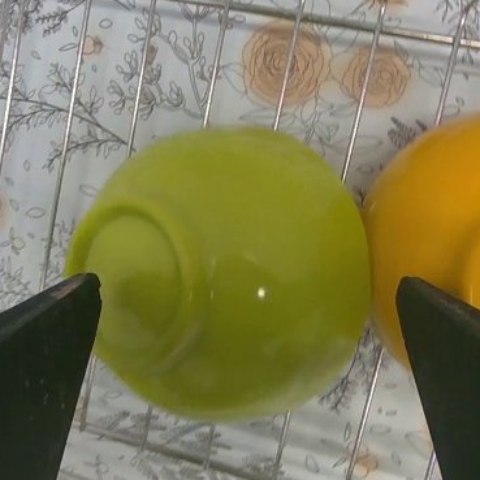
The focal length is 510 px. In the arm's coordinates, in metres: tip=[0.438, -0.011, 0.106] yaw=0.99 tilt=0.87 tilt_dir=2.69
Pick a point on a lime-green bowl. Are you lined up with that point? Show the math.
Lime-green bowl: pixel (224, 241)
Where the gripper would land if it went straight down: (247, 288)
Offset right in the image ≈ -0.006 m
Offset up in the image ≈ 0.014 m
Image right, in the arm's axes = (cos(yaw), sin(yaw)) = (cos(0.99), sin(0.99)) = (0.549, 0.836)
Image up, in the arm's axes = (-sin(yaw), cos(yaw)) = (-0.836, 0.549)
Move = offset right × image right + offset up × image up = -0.006 × (0.549, 0.836) + 0.014 × (-0.836, 0.549) = (-0.015, 0.003) m
Goal = tip + move = (0.438, -0.011) + (-0.015, 0.003) = (0.423, -0.008) m
Length of the move = √((-0.015)² + 0.003²) = 0.015 m
Lined up (within 0.02 m)? 0.015 < 0.02, so yes
